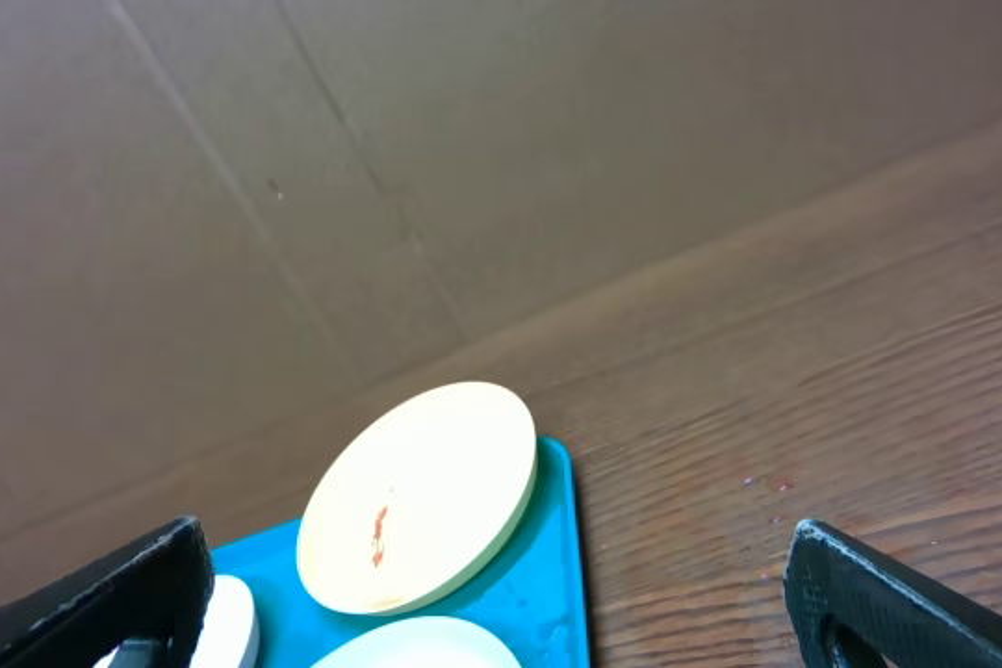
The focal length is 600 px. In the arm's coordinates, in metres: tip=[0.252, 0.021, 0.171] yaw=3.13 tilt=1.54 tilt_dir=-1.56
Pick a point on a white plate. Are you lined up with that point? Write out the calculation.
White plate: pixel (420, 498)
Where the gripper would land if lowered vertically: below the image
Error right in the image ≈ -0.152 m
Error up in the image ≈ 0.261 m
Image right, in the arm's axes = (cos(yaw), sin(yaw)) = (cos(3.13), sin(3.13)) = (-1.000, 0.012)
Image up, in the arm's axes = (-sin(yaw), cos(yaw)) = (-0.012, -1.000)
Move = error right × image right + error up × image up = -0.152 × (-1.000, 0.012) + 0.261 × (-0.012, -1.000) = (0.149, -0.263) m
Target = tip + move = (0.252, 0.021) + (0.149, -0.263) = (0.401, -0.242) m
Length of the move = √(0.149² + (-0.263)²) = 0.302 m
Lined up (within 0.02 m)? 0.302 ≥ 0.02, so no
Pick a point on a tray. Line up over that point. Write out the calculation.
Tray: pixel (524, 600)
Where the gripper would land if lowered vertically: below the image
Error right in the image ≈ -0.078 m
Error up in the image ≈ 0.153 m
Image right, in the arm's axes = (cos(yaw), sin(yaw)) = (cos(3.13), sin(3.13)) = (-1.000, 0.012)
Image up, in the arm's axes = (-sin(yaw), cos(yaw)) = (-0.012, -1.000)
Move = error right × image right + error up × image up = -0.078 × (-1.000, 0.012) + 0.153 × (-0.012, -1.000) = (0.076, -0.154) m
Target = tip + move = (0.252, 0.021) + (0.076, -0.154) = (0.328, -0.133) m
Length of the move = √(0.076² + (-0.154)²) = 0.172 m
Lined up before moving (within 0.02 m)? 0.172 ≥ 0.02, so no
